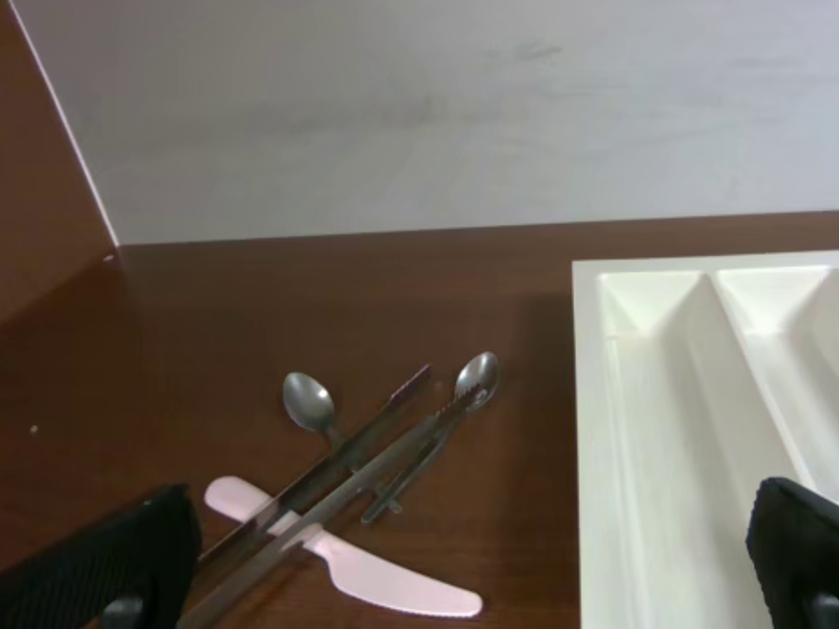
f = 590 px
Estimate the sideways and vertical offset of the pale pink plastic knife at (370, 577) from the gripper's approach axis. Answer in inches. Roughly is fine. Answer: 2 to the left; 6 down
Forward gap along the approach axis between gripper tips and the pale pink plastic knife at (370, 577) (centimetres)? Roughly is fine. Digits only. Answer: 12
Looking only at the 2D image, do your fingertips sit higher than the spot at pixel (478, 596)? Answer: yes
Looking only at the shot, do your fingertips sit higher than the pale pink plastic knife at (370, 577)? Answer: yes
